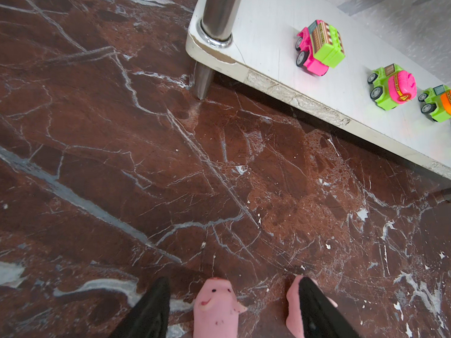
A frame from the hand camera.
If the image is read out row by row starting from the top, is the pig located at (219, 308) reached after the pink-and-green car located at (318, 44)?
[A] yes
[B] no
[A]
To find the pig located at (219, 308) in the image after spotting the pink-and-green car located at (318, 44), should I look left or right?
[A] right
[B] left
[B]
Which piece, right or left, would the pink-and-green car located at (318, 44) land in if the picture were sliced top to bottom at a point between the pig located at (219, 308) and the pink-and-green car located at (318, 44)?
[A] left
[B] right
[B]
